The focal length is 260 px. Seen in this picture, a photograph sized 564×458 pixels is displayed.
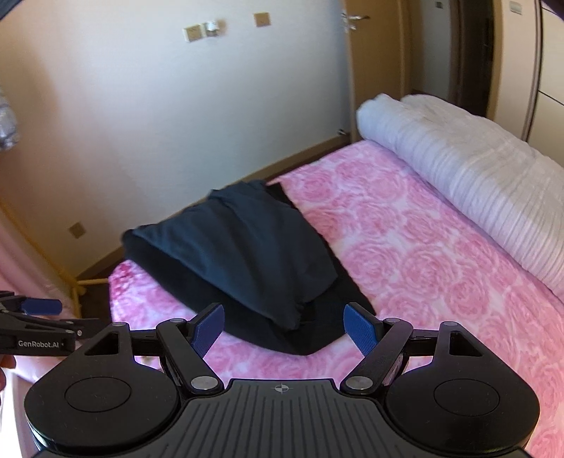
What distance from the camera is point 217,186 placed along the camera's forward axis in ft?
4.540

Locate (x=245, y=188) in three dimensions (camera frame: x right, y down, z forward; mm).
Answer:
(-74, -117, 603)

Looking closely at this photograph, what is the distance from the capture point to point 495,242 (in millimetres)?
460

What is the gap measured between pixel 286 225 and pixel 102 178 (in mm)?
1027

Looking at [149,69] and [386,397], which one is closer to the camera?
[386,397]

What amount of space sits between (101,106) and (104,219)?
0.590m

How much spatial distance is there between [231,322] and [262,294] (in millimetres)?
75

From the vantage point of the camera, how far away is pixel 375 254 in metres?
0.524

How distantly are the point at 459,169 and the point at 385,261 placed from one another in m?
0.293

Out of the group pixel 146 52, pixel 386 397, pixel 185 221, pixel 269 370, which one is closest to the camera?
pixel 386 397

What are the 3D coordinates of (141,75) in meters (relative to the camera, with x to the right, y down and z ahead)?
(-0.591, -0.712, 0.859)

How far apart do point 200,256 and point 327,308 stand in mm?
259

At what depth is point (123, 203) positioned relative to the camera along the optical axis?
3.808 ft

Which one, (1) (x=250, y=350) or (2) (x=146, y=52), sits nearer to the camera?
(1) (x=250, y=350)

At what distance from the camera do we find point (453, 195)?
0.512 m

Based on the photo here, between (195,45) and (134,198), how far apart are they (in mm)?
808

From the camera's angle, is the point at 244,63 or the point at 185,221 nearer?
the point at 185,221

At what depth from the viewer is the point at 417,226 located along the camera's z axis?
1.777ft

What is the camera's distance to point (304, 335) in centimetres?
42.4

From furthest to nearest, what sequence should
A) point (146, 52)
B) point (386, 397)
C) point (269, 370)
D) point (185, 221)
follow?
point (146, 52) → point (185, 221) → point (269, 370) → point (386, 397)

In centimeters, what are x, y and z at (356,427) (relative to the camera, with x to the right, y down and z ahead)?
(1.6, 3.7, 3.9)

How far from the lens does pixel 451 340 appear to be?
0.230 feet

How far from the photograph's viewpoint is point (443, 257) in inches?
19.03
